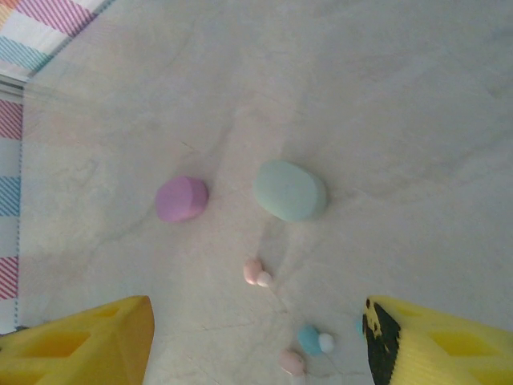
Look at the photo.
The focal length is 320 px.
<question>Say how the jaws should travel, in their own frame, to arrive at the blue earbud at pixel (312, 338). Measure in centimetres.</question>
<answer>Measured from the fingertips in the gripper's frame, the blue earbud at pixel (312, 338) lies 4.2 cm right, 12.5 cm down and 9.2 cm forward.</answer>
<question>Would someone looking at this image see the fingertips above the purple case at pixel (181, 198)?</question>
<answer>No.</answer>
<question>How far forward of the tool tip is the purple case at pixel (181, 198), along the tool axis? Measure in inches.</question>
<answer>Close to 8.0 in.</answer>
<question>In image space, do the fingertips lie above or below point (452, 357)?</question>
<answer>In the picture, the fingertips are above point (452, 357).</answer>
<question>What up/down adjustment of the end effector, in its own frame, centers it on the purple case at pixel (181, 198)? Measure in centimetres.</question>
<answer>In gripper coordinates, the vertical correction needed to align with the purple case at pixel (181, 198) is 6.6 cm down.</answer>
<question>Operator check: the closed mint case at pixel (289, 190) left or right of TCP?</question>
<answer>The closed mint case at pixel (289, 190)? right.</answer>
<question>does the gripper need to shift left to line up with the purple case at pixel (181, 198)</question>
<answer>Yes.</answer>
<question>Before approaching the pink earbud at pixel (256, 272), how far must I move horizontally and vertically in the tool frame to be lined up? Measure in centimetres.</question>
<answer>To center the pink earbud at pixel (256, 272) on the tool axis, the gripper moves 0.1 cm right and 10.6 cm down.</answer>
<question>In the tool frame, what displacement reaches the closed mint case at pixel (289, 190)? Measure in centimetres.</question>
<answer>In the gripper frame, the offset from the fingertips to the closed mint case at pixel (289, 190) is 2.5 cm right, 2.8 cm down and 14.1 cm forward.</answer>
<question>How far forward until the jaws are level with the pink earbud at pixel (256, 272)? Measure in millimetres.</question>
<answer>Approx. 143 mm.</answer>
